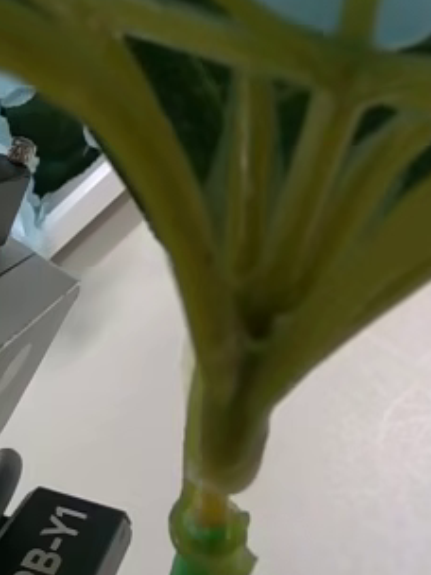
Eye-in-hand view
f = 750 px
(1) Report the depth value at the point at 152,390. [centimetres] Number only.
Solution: 45.6
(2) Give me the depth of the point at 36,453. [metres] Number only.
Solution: 0.476
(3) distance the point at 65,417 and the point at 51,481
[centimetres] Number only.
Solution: 4.2
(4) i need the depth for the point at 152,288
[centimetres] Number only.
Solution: 49.9
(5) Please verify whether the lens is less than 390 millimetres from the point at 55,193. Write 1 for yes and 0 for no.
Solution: 0
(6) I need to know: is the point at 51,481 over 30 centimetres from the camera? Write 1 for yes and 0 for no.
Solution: 1
